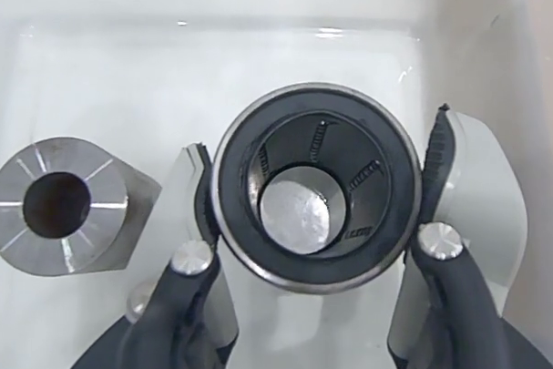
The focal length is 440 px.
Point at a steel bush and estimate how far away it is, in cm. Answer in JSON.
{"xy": [58, 208], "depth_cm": 12.3}
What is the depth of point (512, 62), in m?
0.13
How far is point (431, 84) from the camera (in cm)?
18.7
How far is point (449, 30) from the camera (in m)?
0.17
